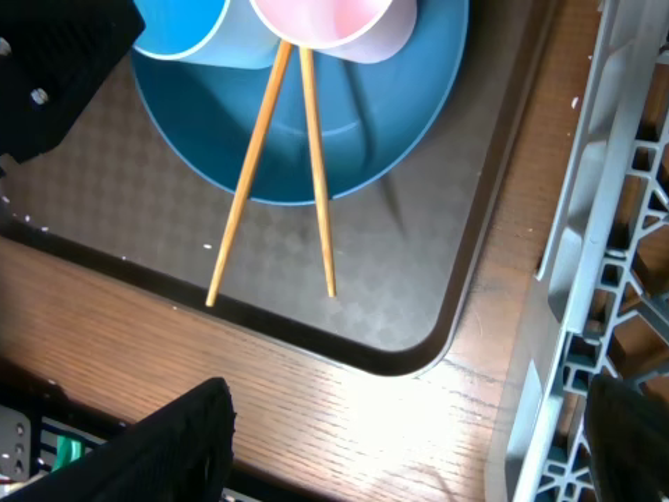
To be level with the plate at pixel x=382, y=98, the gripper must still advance twenty-two centimetres.
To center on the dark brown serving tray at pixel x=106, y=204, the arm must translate left.
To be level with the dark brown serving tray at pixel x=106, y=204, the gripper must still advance twenty-six centimetres.
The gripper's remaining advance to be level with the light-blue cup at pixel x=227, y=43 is eighteen centimetres.
